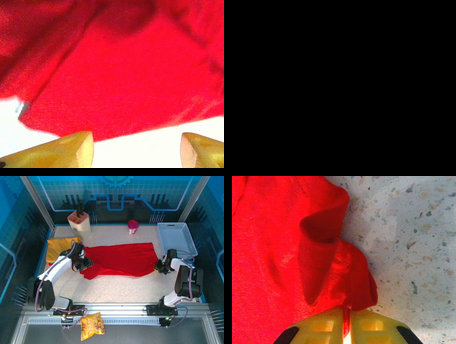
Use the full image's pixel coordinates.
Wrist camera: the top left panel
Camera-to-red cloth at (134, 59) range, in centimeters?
It's roughly 16.1 cm from the lens.
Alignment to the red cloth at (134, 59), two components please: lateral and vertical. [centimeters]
Adjust 0.3 cm to the left and 0.6 cm up.
